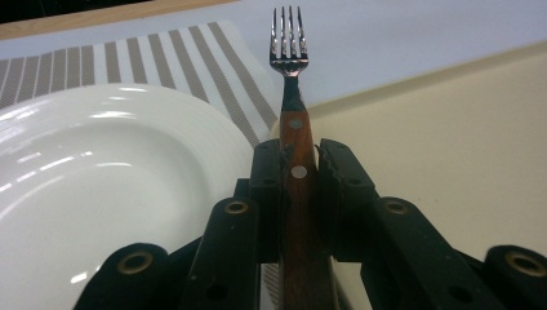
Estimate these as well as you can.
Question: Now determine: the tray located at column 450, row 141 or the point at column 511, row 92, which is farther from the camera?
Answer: The point at column 511, row 92, it's more distant.

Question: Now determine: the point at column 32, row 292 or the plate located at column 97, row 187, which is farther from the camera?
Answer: The plate located at column 97, row 187, it's more distant.

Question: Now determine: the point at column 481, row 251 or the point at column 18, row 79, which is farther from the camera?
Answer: The point at column 18, row 79, it's more distant.

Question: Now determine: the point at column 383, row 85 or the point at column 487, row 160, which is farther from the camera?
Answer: The point at column 383, row 85, it's more distant.

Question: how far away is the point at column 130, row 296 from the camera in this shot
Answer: 49 mm from the camera.

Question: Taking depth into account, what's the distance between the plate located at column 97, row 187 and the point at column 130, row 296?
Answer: ~155 mm

